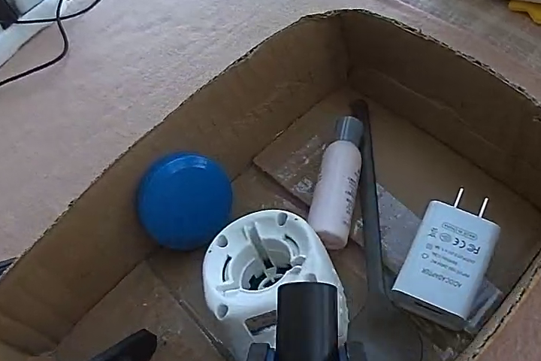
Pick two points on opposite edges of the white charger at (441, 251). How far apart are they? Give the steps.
True size ≈ 3.4 cm
Edge pixels: (413, 240), (486, 271)
Size in pixels = √((486 − 413)² + (271 − 240)²) = 79 px
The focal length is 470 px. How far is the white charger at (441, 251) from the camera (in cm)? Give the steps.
Depth = focal length × true size / size in pixels = 470 × 3.4 / 79 = 20.2 cm
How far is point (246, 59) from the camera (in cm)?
22.7
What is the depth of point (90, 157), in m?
0.307
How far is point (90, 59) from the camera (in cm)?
36.7
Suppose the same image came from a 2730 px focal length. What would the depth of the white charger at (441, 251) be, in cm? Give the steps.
Depth = focal length × true size / size in pixels = 2730 × 3.4 / 79 = 117.5 cm
